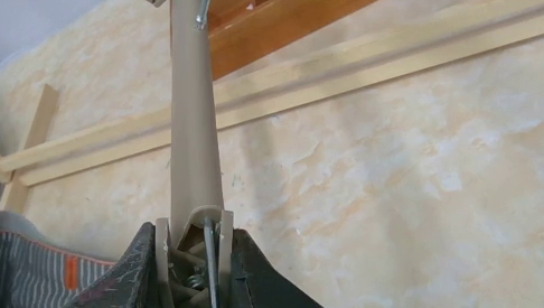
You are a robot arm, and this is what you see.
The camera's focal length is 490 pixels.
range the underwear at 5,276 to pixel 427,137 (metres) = 0.329
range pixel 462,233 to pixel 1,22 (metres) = 0.693
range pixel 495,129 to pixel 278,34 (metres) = 0.201
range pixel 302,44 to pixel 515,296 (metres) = 0.267
